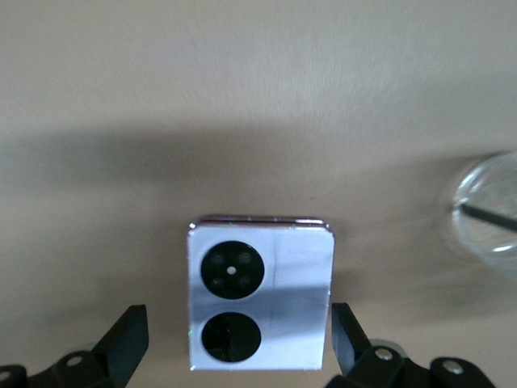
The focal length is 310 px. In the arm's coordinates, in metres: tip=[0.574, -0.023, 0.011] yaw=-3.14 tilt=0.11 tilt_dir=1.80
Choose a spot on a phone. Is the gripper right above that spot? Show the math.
Phone: pixel (261, 270)
Going straight down, the gripper lands at: (239, 309)
Error right in the picture ≈ 0.011 m
Error up in the picture ≈ 0.024 m
Picture right, in the arm's axes = (cos(yaw), sin(yaw)) = (cos(-3.14), sin(-3.14)) = (-1.000, -0.002)
Picture up, in the arm's axes = (-sin(yaw), cos(yaw)) = (0.002, -1.000)
Move = error right × picture right + error up × picture up = 0.011 × (-1.000, -0.002) + 0.024 × (0.002, -1.000) = (-0.011, -0.024) m
Target = tip + move = (0.574, -0.023) + (-0.011, -0.024) = (0.563, -0.047) m
Distance to move = √((-0.011)² + (-0.024)²) = 0.026 m
Lined up (within 0.02 m)? 0.026 ≥ 0.02, so no
